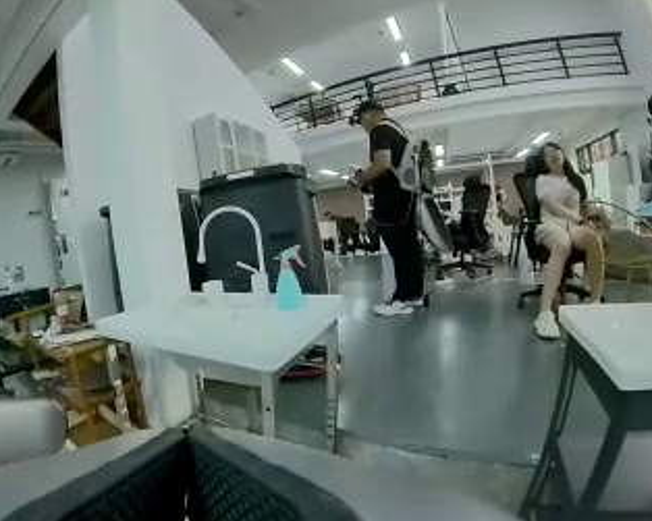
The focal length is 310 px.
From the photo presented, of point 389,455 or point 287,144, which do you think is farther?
point 287,144

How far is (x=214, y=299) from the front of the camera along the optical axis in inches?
43.89

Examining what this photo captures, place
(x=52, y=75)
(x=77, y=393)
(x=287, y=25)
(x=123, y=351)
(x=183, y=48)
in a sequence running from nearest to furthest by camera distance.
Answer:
(x=77, y=393)
(x=123, y=351)
(x=52, y=75)
(x=183, y=48)
(x=287, y=25)

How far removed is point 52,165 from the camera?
10.699 ft

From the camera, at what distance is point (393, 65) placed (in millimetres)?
5942

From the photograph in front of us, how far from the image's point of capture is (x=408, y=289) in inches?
104.43

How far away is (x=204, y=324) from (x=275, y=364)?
0.325 m

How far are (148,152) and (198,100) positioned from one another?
6.655 feet

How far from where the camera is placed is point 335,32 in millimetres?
5187

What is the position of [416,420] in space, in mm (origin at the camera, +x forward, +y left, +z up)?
(1193, -377, -593)

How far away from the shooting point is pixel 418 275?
8.584ft

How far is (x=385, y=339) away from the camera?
82.06 inches

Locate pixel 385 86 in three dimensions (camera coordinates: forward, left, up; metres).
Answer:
(6.130, -1.339, 3.365)

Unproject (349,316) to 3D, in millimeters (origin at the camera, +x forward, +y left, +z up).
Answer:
(2607, -200, -444)

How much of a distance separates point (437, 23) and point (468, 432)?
660.8 cm

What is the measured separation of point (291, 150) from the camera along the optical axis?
452.2 cm

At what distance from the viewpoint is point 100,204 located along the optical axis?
164.4 centimetres

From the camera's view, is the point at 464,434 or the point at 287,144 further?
the point at 287,144

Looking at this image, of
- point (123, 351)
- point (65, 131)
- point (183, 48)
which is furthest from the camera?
point (183, 48)

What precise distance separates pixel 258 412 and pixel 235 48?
635.9 cm

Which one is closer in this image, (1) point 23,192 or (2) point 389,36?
(1) point 23,192

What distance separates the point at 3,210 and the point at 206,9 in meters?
4.677

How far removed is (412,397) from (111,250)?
1904 mm
